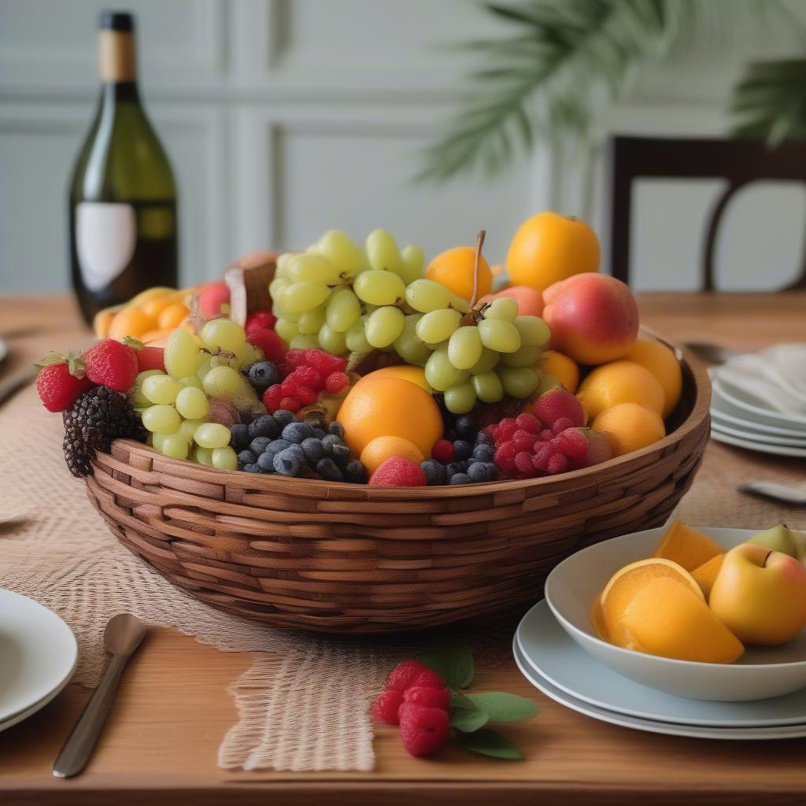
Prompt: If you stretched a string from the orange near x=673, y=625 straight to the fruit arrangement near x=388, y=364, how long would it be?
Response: approx 12.3 inches

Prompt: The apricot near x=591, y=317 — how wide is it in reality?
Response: 2.3 inches wide.

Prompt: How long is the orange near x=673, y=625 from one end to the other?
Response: Best guess, 2.7 inches.

